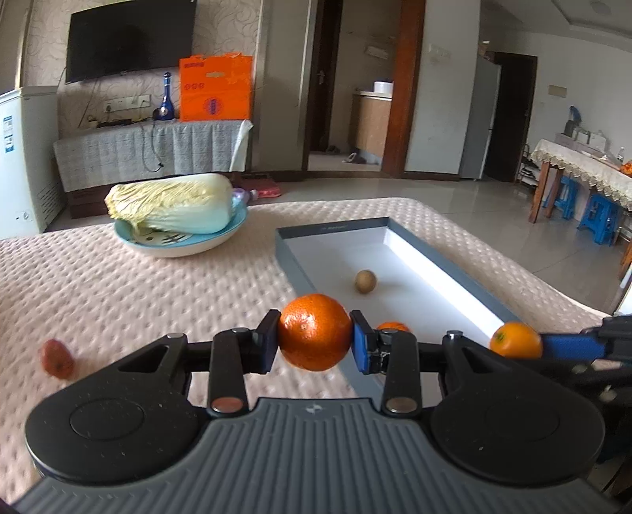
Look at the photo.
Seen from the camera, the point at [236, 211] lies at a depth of 1.4 feet.
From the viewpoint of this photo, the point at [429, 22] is 6.2 feet away.
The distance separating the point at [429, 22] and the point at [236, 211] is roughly 8.8 feet.
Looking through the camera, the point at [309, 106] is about 6.6 feet away.
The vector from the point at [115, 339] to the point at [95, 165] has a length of 5.3 feet.
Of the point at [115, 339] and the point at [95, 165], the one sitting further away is the point at [95, 165].
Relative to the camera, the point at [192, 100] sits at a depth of 4.5 feet.
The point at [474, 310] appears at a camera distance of 1.0 feet.
